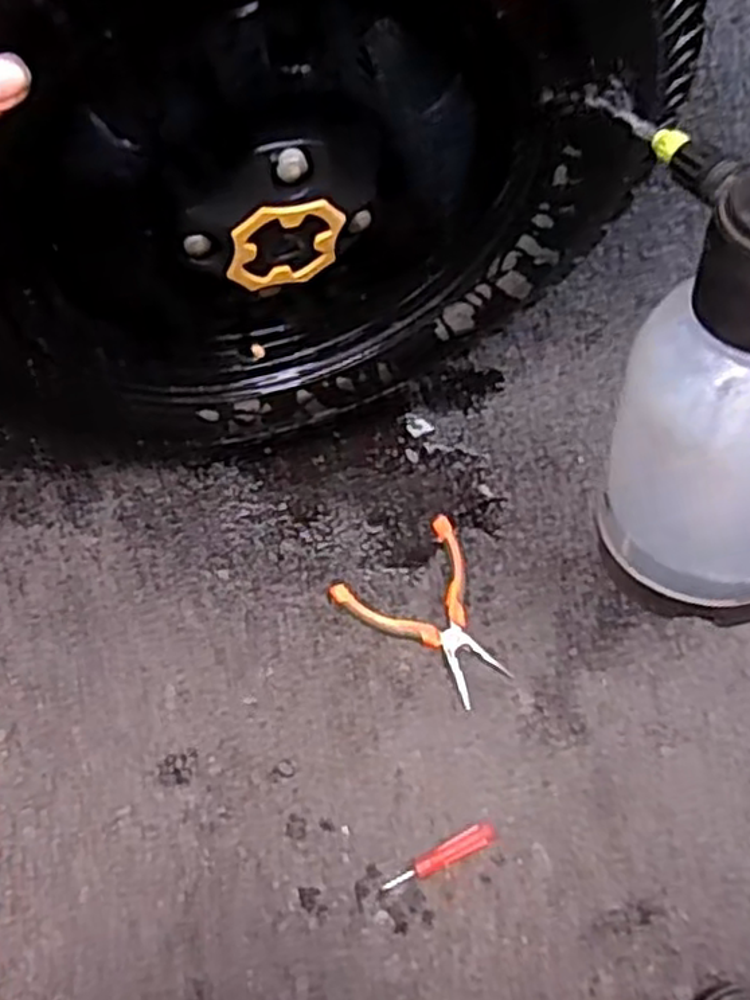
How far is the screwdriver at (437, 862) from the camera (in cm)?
65.4
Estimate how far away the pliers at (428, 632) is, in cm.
72.3
